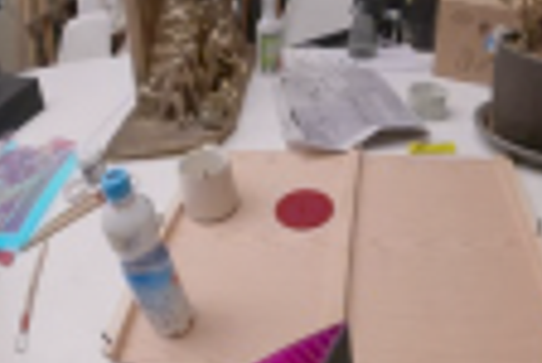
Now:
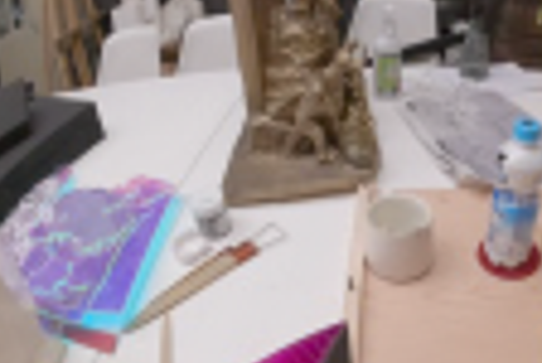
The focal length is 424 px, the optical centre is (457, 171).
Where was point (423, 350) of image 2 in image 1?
[197, 278]
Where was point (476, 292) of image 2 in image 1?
[260, 238]
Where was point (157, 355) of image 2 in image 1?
[33, 268]
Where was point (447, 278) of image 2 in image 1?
[243, 223]
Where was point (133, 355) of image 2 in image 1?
[20, 268]
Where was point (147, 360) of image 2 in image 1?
[28, 270]
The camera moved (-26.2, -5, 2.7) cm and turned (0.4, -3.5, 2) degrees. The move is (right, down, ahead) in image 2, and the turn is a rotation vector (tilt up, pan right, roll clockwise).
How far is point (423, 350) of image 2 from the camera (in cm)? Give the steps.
Same point in image 1: (197, 278)
Lens distortion: too large to triangulate
Depth ≈ 44.7 cm
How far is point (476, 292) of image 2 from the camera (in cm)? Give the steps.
Same point in image 1: (260, 238)
Lens distortion: too large to triangulate
Depth ≈ 52.9 cm
